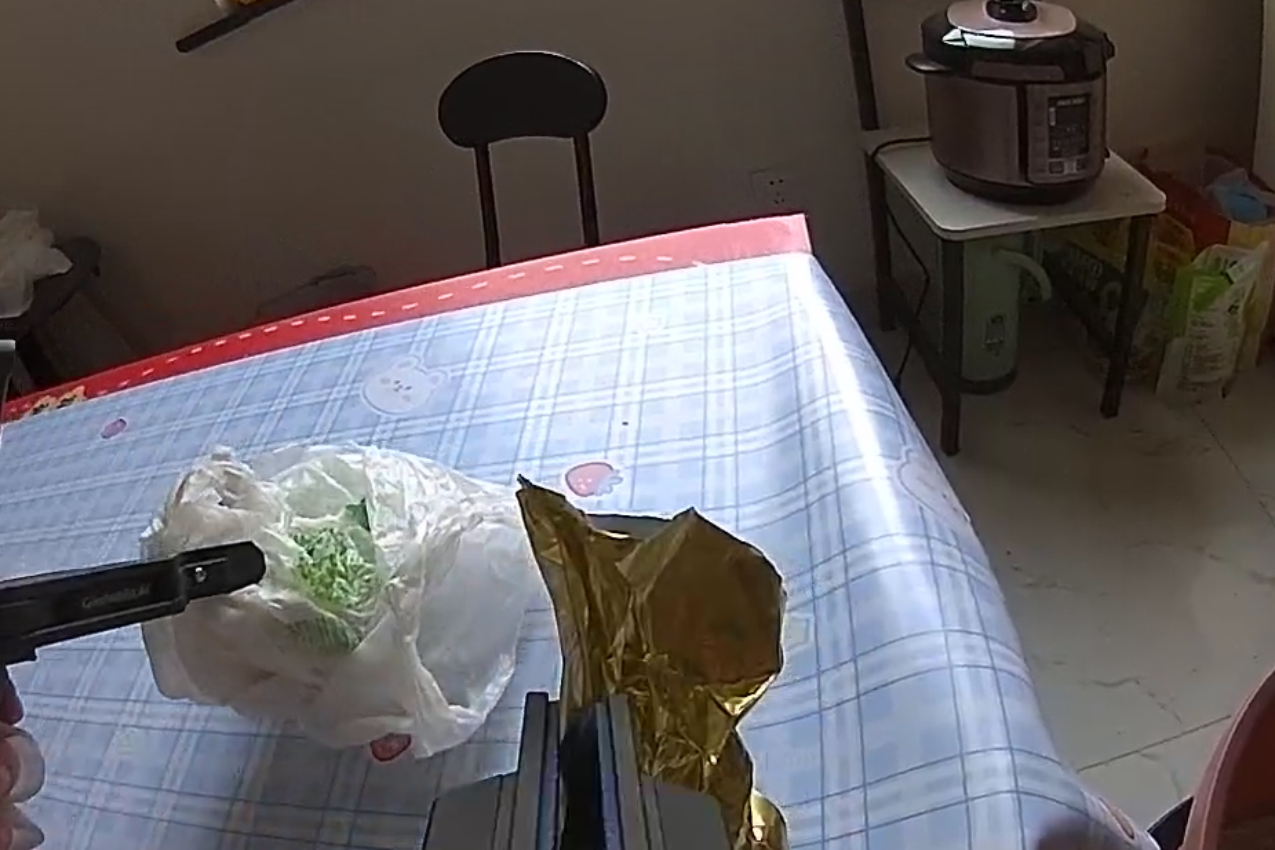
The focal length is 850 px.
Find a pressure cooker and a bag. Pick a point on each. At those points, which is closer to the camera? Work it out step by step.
Pressure cooker: pixel (1013, 94), depth ≈ 88.5 cm
Bag: pixel (352, 604), depth ≈ 31.1 cm
Comparison: 31.1 < 88.5
Closer to the camera: bag
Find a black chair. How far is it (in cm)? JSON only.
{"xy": [524, 121], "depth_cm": 99.0}
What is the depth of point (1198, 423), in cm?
117.8
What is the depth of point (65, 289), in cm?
122.6
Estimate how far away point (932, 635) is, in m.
0.275
